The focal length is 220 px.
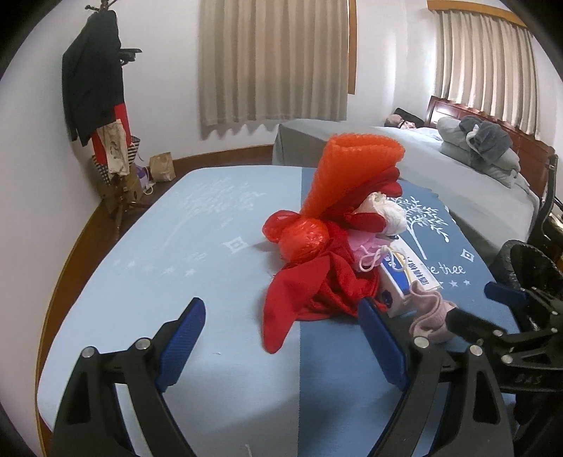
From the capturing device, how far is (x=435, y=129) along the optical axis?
1.80m

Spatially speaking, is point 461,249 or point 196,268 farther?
point 461,249

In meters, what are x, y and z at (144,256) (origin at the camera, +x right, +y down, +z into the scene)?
(-0.176, 0.021, 0.238)

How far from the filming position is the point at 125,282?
0.20 metres

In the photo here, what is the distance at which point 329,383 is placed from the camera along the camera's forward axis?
0.13 metres

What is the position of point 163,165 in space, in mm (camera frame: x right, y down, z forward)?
(-1057, -669, 1654)

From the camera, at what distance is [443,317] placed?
0.13m

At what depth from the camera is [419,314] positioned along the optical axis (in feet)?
0.48

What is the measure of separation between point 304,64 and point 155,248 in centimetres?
219.7

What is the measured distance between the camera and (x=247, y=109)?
173.0cm

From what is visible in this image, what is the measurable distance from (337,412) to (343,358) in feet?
0.15

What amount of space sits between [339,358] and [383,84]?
10.223ft

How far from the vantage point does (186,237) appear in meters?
0.27

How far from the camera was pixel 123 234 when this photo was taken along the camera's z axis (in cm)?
108.5

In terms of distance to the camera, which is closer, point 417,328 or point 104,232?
point 417,328

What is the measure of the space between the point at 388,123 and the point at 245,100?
192.0 cm

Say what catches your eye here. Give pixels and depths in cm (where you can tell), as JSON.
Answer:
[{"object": "white-blue box", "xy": [408, 278], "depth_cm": 17.6}, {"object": "blue table", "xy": [141, 281], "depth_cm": 20.4}, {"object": "red plastic bag", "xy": [303, 239], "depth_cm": 19.8}, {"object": "white plastic wad", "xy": [384, 211], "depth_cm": 19.6}, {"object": "coat rack", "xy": [102, 105]}, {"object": "orange foam mesh", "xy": [352, 169]}]

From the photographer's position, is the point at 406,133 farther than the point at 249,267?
Yes
